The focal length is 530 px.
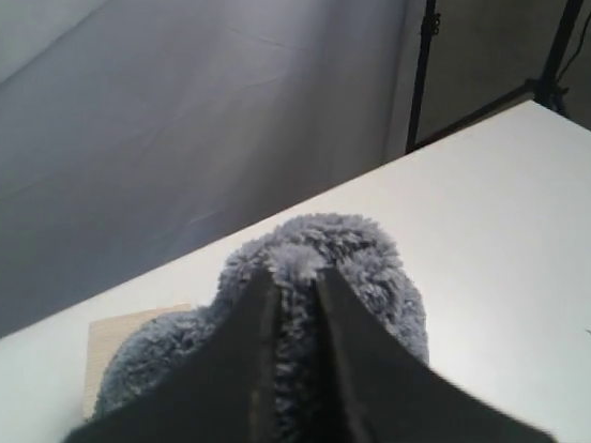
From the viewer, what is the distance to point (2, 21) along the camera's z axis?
29.05 inches

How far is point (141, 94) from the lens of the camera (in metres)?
0.918

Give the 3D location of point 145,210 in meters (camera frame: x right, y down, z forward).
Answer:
(-0.302, -0.023, 1.056)

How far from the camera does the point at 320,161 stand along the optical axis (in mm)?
1263

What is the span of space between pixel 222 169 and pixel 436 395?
3.479ft

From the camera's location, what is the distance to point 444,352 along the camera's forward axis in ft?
1.629

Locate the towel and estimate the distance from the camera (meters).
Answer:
[331,250], 0.122 meters

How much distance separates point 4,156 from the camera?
847mm

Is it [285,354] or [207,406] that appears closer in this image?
[207,406]

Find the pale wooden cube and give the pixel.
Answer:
[123, 331]

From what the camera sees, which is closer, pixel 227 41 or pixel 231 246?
pixel 231 246

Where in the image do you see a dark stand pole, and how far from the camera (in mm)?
[422,52], 1150 mm

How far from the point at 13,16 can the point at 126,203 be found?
0.389 m

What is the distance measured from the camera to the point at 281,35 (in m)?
1.002

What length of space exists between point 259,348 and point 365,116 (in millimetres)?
1224

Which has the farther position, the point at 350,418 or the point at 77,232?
the point at 77,232

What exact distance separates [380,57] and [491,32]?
1.675 metres

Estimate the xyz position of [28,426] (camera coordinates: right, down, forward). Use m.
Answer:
(-0.223, 0.170, 0.454)

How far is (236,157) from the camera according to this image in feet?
3.643

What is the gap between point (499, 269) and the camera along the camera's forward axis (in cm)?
56.9
